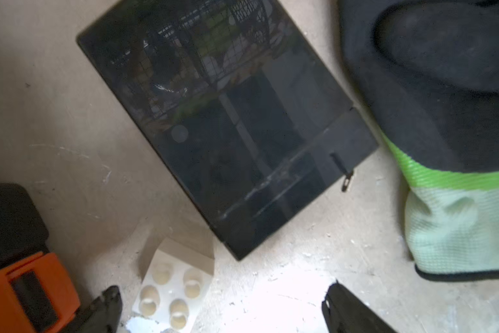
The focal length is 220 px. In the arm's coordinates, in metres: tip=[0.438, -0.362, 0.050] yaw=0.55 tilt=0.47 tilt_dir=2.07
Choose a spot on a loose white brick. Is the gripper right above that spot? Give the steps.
Loose white brick: pixel (172, 291)
Where the gripper would land: (226, 262)
Error right in the picture ≈ -0.032 m
Error up in the picture ≈ -0.014 m
Picture right, in the arm's axes = (cos(yaw), sin(yaw)) = (cos(0.55), sin(0.55)) = (0.853, 0.523)
Picture up, in the arm's axes = (-sin(yaw), cos(yaw)) = (-0.523, 0.853)
Move = error right × picture right + error up × picture up = -0.032 × (0.853, 0.523) + (-0.014) × (-0.523, 0.853) = (-0.020, -0.029) m
New position = tip + move = (0.438, -0.362) + (-0.020, -0.029) = (0.418, -0.391) m
Distance to move = √((-0.020)² + (-0.029)²) = 0.035 m
Lined up (within 0.02 m)? 0.035 ≥ 0.02, so no
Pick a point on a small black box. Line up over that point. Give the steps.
Small black box: pixel (222, 124)
Where the gripper would land: (226, 262)
Error right in the picture ≈ -0.001 m
Error up in the picture ≈ 0.069 m
Picture right, in the arm's axes = (cos(yaw), sin(yaw)) = (cos(0.55), sin(0.55)) = (0.853, 0.523)
Picture up, in the arm's axes = (-sin(yaw), cos(yaw)) = (-0.523, 0.853)
Move = error right × picture right + error up × picture up = -0.001 × (0.853, 0.523) + 0.069 × (-0.523, 0.853) = (-0.037, 0.058) m
New position = tip + move = (0.438, -0.362) + (-0.037, 0.058) = (0.401, -0.304) m
Distance to move = √((-0.037)² + 0.058²) = 0.069 m
Already lined up (within 0.02 m)? 0.069 ≥ 0.02, so no
